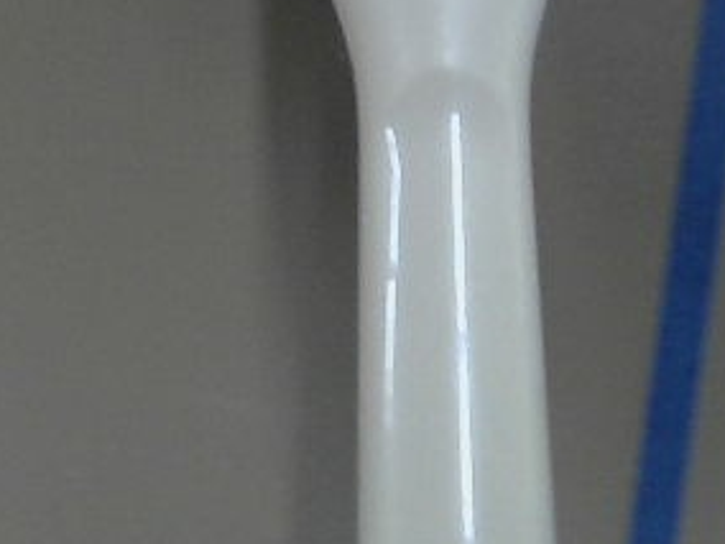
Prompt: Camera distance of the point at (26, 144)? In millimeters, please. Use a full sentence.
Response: The distance from the camera to the point at (26, 144) is 265 mm.

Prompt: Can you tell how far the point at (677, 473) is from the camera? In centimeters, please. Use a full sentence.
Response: The estimated depth of the point at (677, 473) from the camera is 25.2 cm.

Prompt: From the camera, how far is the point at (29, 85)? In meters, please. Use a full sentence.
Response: Along the camera's viewing axis, the point at (29, 85) is 0.263 m out.

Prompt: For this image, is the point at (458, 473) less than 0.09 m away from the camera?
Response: nope

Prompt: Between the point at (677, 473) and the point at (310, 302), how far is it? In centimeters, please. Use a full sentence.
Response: The actual distance between the point at (310, 302) and the point at (677, 473) is close to 8.6 cm.

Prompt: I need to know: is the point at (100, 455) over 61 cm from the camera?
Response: nope

